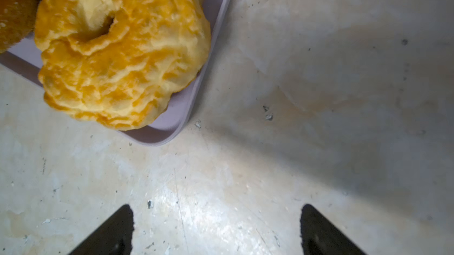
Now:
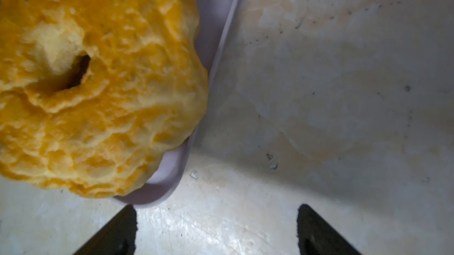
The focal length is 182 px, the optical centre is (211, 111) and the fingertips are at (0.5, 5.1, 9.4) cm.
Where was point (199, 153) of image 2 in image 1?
[203, 105]
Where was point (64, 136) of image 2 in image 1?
[95, 73]
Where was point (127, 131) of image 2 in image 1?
[141, 69]
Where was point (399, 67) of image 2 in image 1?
[397, 22]
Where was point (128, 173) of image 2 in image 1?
[141, 107]
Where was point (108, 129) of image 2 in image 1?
[127, 67]
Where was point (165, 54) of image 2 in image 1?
[174, 4]
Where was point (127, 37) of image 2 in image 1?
out of view
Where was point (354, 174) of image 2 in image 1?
[346, 125]
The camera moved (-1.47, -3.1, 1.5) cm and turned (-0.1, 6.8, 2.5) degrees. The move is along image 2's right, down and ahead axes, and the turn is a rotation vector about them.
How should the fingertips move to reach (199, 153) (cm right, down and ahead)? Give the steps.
Match in image 1: (203, 105)
Lens distortion: small
With the camera's turn undone = (203, 105) rotated by (0.1, -6.8, -2.5) degrees = (181, 105)
Shift in y = 105 − 153 = -48 px
Pixels from centre = 105 − 111 = -6 px
Depth = (focal length × move down − pixels from centre × move ahead) / shift = (182 × (-3.1) − (-6) × 1.5) / (-48) = (-564.2 − (-9)) / (-48) = -555.2 / (-48) = 11.6 cm
Right of the camera ≈ -0.8 cm
Down from the camera ≈ 2.5 cm
Offset = (right, down, depth) − fingertips = (-0.8, 2.5, 11.6) − (0.5, 5.1, 9.4) = (-1.3, -2.6, 2.2) cm
Between the fingers? no
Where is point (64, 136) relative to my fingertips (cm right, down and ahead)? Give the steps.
Match in image 1: (95, 73)
Lens distortion: small
With the camera's turn undone = (95, 73) rotated by (0.1, -6.8, -2.5) degrees = (60, 75)
Shift in y = 75 − 136 = -61 px
Pixels from centre = 75 − 111 = -36 px
Depth = (focal length × move down − pixels from centre × move ahead) / shift = (182 × (-3.1) − (-36) × 1.5) / (-61) = (-564.2 − (-54)) / (-61) = -510.2 / (-61) = 8.4 cm
Right of the camera = (x − centre x) × depth / focal length = (64 − 211) × 8.4 / 182 = -6.8 cm
Down from the camera = (y − centre y) × depth / focal length = (136 − 111) × 8.4 / 182 = 1.2 cm
Offset = (right, down, depth) − fingertips = (-6.8, 1.2, 8.4) − (0.5, 5.1, 9.4) = (-7.3, -3.9, -1.0) cm
Between the fingers? no
